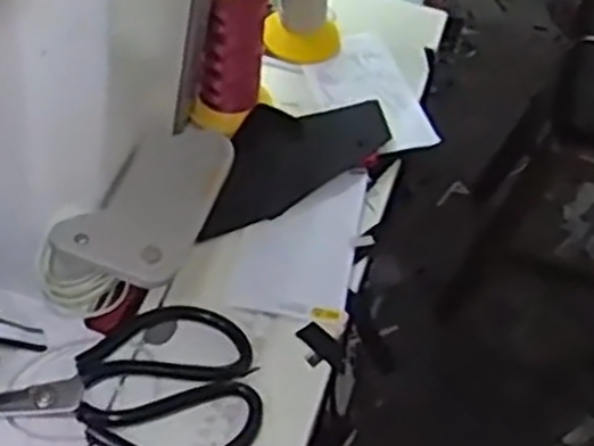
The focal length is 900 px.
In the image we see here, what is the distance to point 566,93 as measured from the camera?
1.25m

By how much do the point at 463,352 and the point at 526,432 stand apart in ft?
0.52

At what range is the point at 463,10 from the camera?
5.938ft

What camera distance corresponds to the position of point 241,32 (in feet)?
1.99

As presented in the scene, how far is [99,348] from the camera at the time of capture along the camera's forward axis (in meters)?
0.54

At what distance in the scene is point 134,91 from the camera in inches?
21.55

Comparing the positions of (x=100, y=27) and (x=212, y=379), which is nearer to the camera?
(x=100, y=27)

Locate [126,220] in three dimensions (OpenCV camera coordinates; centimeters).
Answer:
(-9.3, -0.1, 49.2)

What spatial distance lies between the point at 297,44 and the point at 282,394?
0.29 meters

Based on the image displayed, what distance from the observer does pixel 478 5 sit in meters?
1.84

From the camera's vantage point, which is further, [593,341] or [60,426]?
[593,341]

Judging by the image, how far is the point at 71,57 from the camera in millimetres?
404

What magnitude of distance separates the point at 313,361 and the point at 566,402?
0.91 meters

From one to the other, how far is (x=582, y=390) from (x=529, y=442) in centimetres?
12.8

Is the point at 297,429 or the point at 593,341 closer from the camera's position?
the point at 297,429

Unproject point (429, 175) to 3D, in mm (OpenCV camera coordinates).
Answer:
(233, -83, 1585)

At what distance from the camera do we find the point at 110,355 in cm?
54.3

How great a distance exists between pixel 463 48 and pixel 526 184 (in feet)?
1.12

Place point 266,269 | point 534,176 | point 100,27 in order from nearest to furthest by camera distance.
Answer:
point 100,27 → point 266,269 → point 534,176

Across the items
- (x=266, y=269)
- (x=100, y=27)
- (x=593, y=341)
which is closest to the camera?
(x=100, y=27)

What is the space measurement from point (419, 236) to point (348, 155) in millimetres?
905

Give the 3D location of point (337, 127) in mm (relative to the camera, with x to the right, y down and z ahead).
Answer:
(29, -68, 651)

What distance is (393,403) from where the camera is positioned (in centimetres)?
131.4
